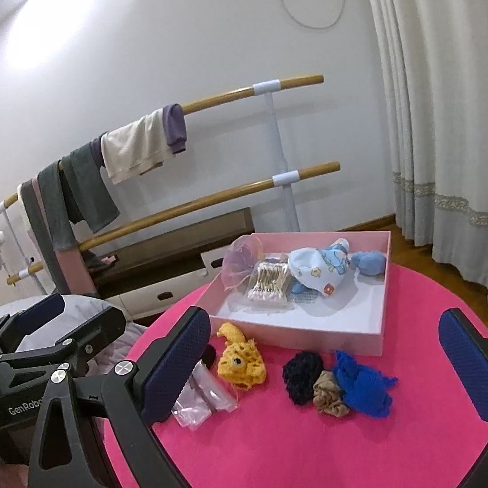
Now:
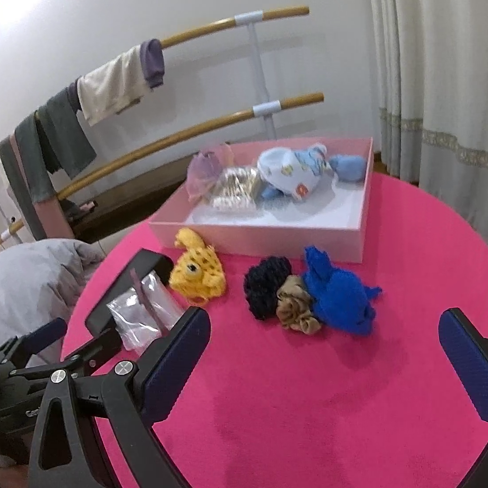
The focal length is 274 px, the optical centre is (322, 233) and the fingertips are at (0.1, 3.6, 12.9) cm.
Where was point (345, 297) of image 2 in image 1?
[369, 392]
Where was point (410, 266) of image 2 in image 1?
[422, 356]
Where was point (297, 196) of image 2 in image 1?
[325, 294]
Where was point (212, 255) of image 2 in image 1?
[253, 349]
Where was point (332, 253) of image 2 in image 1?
[357, 351]
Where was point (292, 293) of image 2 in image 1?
[326, 387]
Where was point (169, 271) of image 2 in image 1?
[212, 358]
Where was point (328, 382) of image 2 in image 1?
[353, 453]
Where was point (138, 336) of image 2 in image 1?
[190, 415]
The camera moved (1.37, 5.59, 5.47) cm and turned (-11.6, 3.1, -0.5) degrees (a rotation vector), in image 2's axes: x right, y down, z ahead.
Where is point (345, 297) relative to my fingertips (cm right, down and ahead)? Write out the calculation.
Same point in image 1: (369, 392)
Lens distortion: too large to triangulate
Depth: about 20.8 cm
Right of the camera: about 1.8 cm
Down from the camera: about 5.0 cm
Offset = (right, down, depth) - fingertips = (1.8, 5.0, 20.8) - (0.1, 3.6, 12.9) = (1.7, 1.4, 7.9) cm
Is that point where the fingertips would close? no
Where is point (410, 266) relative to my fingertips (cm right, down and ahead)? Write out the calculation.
Same point in image 1: (422, 356)
Lens distortion: too large to triangulate
Depth: about 27.4 cm
Right of the camera: about 9.1 cm
Down from the camera: about 3.5 cm
Offset = (right, down, depth) - fingertips = (9.1, 3.5, 27.4) - (0.1, 3.6, 12.9) = (9.0, -0.1, 14.5) cm
Is that point where the fingertips would close? no
